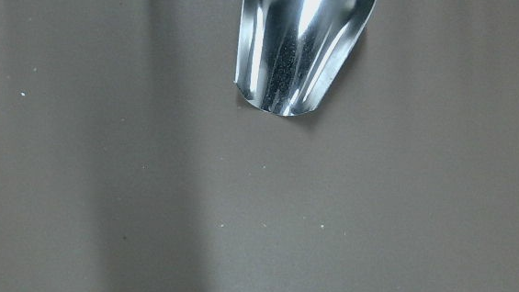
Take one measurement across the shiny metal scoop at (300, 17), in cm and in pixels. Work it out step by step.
True size ≈ 9.2 cm
Opposite edges: (243, 7), (362, 29)
Size in the image = √((362 - 243)² + (29 - 7)²) = 121 px
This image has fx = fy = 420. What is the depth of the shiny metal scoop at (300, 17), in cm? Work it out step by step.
Distance from the camera = focal length × true size / size in the image = 420 × 9.2 / 121 = 31.9 cm
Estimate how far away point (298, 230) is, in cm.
35.4
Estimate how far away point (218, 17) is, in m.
0.350
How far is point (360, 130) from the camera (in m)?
0.349
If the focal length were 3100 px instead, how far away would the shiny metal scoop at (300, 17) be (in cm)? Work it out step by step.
Distance from the camera = focal length × true size / size in the image = 3100 × 9.2 / 121 = 235.7 cm
